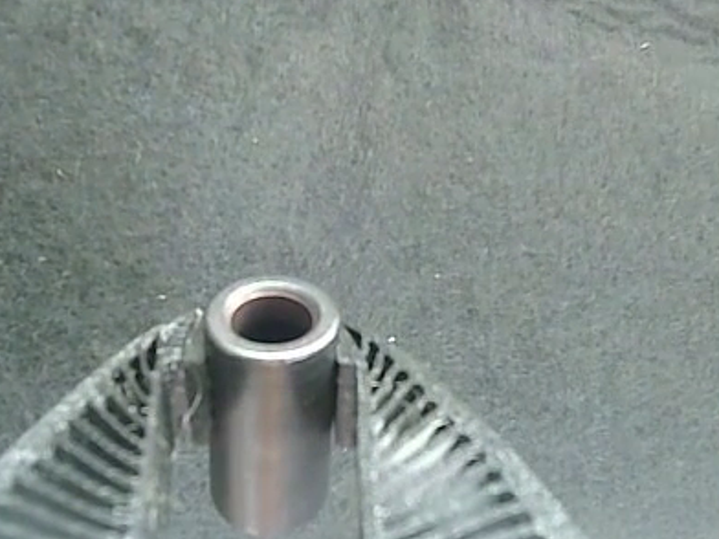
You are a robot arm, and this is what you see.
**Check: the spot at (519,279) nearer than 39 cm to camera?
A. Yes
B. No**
A

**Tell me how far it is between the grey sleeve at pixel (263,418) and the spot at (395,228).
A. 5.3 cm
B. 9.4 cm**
B

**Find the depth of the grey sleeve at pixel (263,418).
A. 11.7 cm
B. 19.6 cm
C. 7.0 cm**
A

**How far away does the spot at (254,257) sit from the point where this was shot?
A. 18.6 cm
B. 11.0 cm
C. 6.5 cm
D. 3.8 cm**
A

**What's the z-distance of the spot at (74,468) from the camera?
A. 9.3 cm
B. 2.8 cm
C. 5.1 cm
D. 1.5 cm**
A

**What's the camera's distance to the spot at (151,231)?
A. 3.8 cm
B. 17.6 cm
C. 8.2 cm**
B

